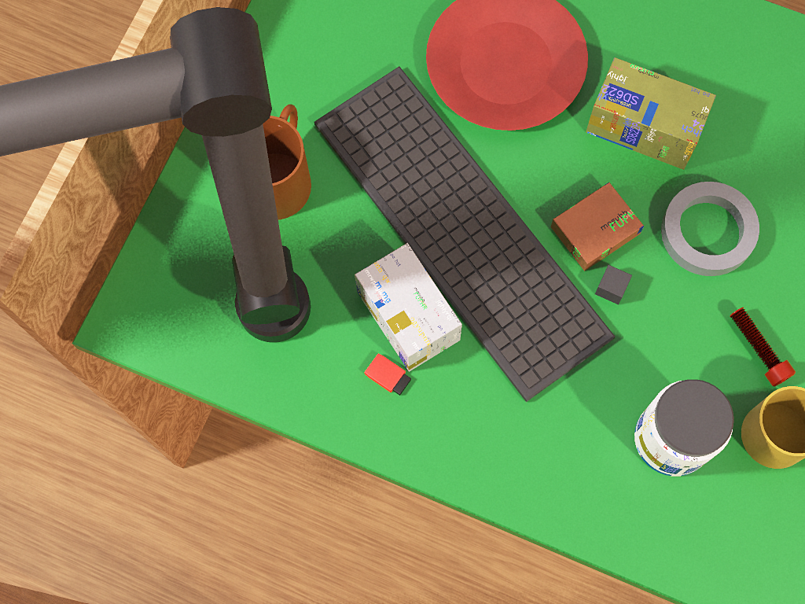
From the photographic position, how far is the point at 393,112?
1.55 m

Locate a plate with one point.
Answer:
[507, 60]

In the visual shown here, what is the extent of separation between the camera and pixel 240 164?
1.03m

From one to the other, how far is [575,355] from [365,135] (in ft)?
1.22

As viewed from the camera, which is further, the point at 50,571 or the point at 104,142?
the point at 50,571

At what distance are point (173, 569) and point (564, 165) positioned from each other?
1192mm

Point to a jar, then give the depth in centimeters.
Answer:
[684, 427], 131.8 centimeters

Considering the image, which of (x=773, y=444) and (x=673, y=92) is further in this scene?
(x=673, y=92)

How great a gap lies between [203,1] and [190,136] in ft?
0.55

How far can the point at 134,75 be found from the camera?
90.7 centimetres

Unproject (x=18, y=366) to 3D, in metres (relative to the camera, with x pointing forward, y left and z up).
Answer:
(2.431, 0.745, -0.124)

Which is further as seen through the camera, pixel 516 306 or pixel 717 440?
pixel 516 306

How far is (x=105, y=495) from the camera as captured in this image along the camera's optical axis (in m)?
2.35

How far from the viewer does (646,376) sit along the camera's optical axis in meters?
1.46

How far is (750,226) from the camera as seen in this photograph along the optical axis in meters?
1.49

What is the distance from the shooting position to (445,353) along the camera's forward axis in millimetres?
1474

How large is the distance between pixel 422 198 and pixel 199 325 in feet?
1.01

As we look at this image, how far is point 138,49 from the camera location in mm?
1421

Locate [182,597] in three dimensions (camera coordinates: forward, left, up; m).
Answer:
(2.299, 0.403, -0.542)
